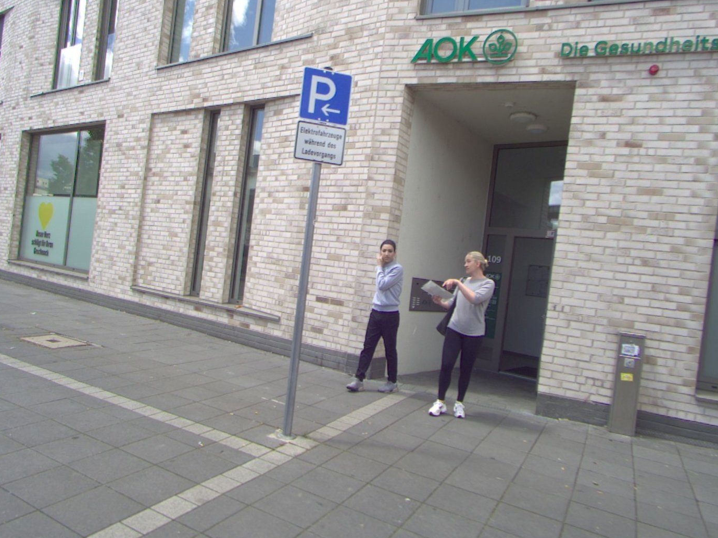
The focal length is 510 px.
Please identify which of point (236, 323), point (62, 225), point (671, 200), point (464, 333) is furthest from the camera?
point (62, 225)

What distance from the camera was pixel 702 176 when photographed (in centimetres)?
566

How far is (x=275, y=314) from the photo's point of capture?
25.1 ft

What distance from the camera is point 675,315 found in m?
5.71

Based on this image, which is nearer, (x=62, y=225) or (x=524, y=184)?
(x=524, y=184)

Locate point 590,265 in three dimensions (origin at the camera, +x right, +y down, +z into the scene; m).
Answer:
(2.60, -0.03, 6.00)

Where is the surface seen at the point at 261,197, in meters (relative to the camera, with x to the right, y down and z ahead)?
(-1.56, -1.08, 8.07)

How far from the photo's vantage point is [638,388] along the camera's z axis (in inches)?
220

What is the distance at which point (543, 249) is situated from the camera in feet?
37.5

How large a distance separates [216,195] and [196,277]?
1.48 metres

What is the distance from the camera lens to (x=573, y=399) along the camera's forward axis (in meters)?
5.99

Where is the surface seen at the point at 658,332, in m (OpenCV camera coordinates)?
(3.21, 0.66, 5.75)

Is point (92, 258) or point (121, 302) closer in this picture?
point (121, 302)

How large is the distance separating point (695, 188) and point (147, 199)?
28.2 feet

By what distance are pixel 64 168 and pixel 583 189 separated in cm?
2156

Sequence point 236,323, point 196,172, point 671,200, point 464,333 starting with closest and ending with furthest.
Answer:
point 464,333 → point 671,200 → point 236,323 → point 196,172

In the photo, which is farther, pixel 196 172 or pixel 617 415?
pixel 196 172

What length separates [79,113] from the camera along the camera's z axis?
36.6 ft

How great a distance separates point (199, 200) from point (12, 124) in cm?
789

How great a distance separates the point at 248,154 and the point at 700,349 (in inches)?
261

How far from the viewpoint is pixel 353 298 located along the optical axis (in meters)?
6.91

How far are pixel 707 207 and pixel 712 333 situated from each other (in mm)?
1317

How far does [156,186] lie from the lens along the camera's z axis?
9.54 m
